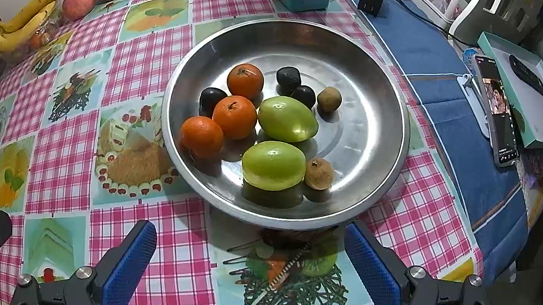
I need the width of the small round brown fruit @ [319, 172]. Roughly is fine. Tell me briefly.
roughly 2 cm
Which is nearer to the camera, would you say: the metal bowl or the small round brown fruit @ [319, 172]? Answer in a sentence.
I'd say the small round brown fruit.
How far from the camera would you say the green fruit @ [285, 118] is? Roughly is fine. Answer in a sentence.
The camera is 19 cm from the green fruit @ [285, 118].
